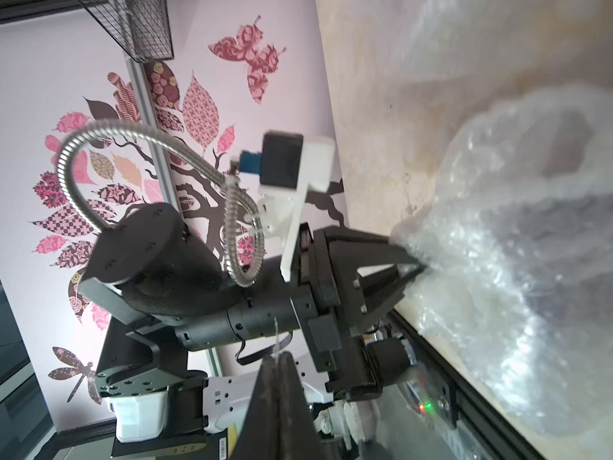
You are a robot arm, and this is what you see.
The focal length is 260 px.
Okay, the surface at (x=161, y=25) versus the surface at (x=474, y=426): which one's closer to the camera?
The surface at (x=474, y=426).
Estimate the true distance between the surface at (x=316, y=260) and the surface at (x=474, y=426). (Unit: m)
Approx. 0.32 m.
Check whether the distance from the camera to the surface at (x=316, y=260) exceeds 0.1 m. Yes or no?
Yes.
